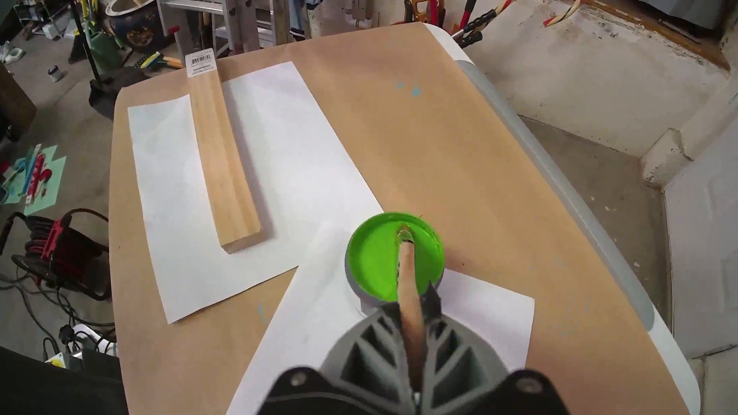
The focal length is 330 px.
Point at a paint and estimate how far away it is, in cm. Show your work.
Position in the image: (377, 266)
Endpoints: (345, 269), (441, 242)
Size in pixels = sqrt((441 - 345)^2 + (269 - 242)^2) = 100 px
True size ≈ 7.1 cm
Distance from the camera = focal length * true size / size in pixels = 330 * 7.1 / 100 = 23.4 cm
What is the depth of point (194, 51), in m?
1.337
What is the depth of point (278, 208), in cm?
31.9
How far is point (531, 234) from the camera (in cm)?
33.8
